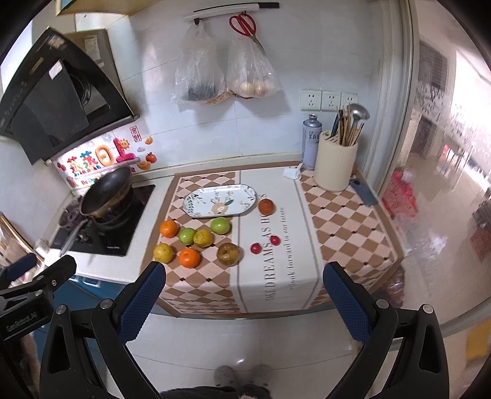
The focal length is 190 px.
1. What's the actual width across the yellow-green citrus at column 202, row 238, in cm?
6.3 cm
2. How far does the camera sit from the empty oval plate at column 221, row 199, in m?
0.728 m
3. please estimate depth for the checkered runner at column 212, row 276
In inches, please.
20.5 in
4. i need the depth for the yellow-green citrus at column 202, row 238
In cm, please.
56.5 cm
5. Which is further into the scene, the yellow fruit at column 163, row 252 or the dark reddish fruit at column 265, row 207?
the dark reddish fruit
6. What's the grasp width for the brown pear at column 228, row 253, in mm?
71 mm
